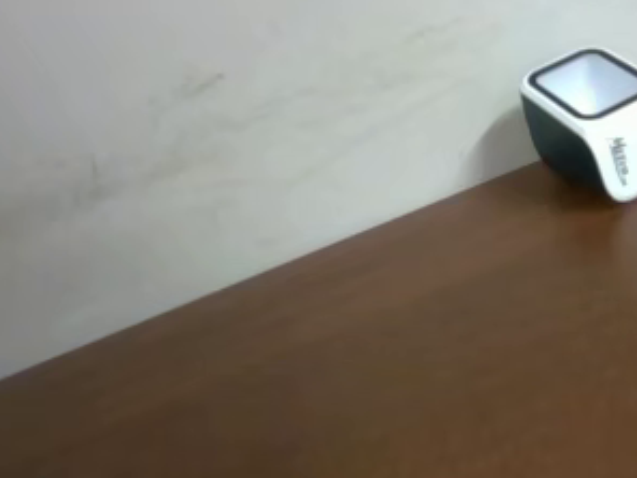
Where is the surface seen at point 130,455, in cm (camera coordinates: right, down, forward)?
(-12.1, 14.2, 47.3)

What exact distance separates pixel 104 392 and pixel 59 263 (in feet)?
0.430

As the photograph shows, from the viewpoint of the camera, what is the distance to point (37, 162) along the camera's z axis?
23.69 inches

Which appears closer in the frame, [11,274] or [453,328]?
[453,328]

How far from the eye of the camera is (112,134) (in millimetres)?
598

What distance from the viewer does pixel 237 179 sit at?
24.40 inches

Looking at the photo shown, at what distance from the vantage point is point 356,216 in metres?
0.640

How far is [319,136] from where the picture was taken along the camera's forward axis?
2.003ft

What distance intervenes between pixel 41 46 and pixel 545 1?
0.404m

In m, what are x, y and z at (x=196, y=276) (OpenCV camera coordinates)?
(-0.106, 0.034, 0.650)

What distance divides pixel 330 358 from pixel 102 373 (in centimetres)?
21.9

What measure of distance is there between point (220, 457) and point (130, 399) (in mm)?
134

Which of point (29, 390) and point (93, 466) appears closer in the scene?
point (93, 466)

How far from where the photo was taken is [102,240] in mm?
631

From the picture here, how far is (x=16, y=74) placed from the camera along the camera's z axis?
22.71 inches

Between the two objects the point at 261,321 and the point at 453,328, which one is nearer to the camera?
the point at 453,328

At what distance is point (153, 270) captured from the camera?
0.645 m

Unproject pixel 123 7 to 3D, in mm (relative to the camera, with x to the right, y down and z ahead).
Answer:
(-144, -175, 564)

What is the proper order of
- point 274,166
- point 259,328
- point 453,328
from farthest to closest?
point 274,166
point 259,328
point 453,328

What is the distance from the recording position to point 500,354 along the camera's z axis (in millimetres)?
408

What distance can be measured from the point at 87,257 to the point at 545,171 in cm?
40.7

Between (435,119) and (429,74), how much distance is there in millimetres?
40

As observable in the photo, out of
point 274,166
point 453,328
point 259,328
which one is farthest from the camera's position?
point 274,166
